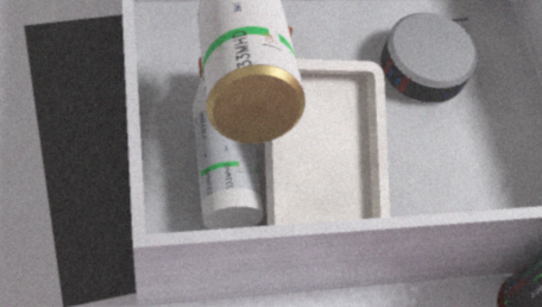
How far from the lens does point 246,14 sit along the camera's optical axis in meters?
0.519

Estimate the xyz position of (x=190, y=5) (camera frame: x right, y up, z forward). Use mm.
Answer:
(-76, 140, 713)

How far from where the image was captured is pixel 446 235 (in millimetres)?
521

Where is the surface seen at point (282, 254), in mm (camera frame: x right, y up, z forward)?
(8, -68, 512)

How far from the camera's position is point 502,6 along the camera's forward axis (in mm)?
766

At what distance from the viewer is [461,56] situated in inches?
26.82

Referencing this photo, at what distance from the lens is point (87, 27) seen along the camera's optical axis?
0.688m

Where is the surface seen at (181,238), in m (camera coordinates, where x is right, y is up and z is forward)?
(-0.056, -0.053, 0.473)

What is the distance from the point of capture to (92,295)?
0.570 m

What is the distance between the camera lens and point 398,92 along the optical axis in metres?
0.696

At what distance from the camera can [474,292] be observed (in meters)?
0.612

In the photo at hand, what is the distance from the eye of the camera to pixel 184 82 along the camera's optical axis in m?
0.670
